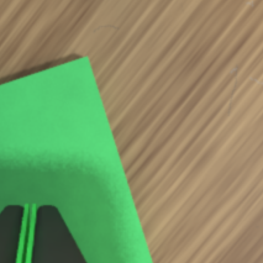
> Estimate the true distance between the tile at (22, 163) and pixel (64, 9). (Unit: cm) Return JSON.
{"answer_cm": 5.5}
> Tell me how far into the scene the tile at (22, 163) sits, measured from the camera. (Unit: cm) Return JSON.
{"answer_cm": 15.5}
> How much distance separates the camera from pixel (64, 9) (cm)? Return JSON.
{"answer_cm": 16.2}
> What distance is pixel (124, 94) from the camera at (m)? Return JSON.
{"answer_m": 0.163}
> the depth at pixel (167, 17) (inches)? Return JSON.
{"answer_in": 6.4}
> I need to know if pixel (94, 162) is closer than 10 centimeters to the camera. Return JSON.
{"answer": false}
